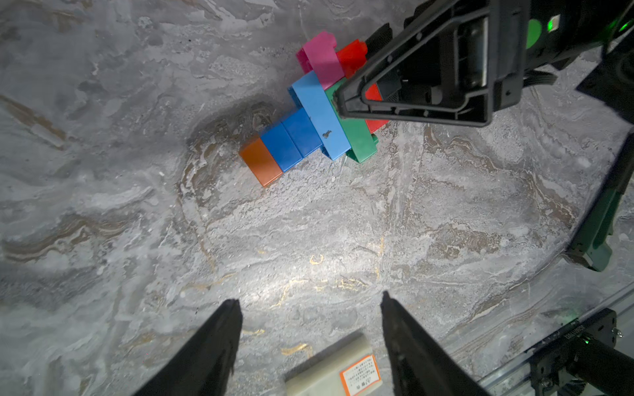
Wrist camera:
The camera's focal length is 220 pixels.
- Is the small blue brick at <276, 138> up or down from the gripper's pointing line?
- It's up.
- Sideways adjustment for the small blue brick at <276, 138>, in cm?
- Close to 2.8 cm left.
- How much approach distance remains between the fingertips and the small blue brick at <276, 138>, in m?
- I'd say 0.106 m.
